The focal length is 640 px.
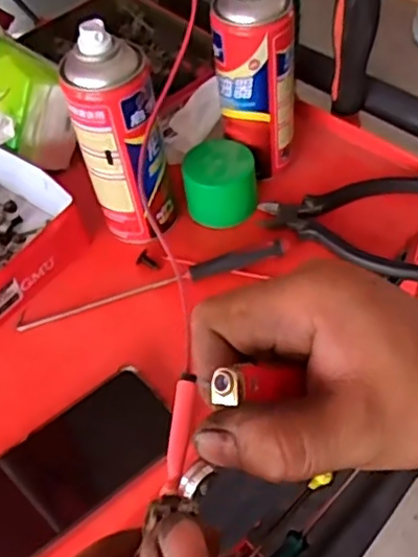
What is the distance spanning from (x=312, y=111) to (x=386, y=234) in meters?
0.167

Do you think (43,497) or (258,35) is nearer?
(43,497)

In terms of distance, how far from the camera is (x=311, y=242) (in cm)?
54.1

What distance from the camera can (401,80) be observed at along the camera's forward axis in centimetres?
252.3

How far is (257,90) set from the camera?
531 millimetres

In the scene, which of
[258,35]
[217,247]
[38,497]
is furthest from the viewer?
[217,247]

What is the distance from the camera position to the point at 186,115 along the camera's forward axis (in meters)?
0.604

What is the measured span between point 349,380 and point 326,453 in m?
0.025

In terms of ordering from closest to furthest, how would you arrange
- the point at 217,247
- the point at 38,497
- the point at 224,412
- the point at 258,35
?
the point at 224,412
the point at 38,497
the point at 258,35
the point at 217,247

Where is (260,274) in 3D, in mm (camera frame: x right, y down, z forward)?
(44, -3, 535)

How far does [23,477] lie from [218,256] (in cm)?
23.1

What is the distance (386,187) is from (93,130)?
0.261 metres

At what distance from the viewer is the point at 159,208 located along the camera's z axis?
0.559 m

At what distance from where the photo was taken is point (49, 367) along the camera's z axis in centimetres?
50.1

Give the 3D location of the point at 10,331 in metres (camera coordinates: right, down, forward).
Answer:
(-0.160, 0.044, 0.526)

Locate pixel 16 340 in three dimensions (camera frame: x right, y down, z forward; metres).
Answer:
(-0.154, 0.050, 0.520)

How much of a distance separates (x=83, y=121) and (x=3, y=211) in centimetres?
16.4

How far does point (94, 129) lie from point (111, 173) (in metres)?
0.043

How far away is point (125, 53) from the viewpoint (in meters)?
0.472

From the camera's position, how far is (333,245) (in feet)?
1.754

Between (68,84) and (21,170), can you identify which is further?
(21,170)

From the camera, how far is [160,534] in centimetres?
17.0

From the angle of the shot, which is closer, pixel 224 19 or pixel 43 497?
pixel 43 497
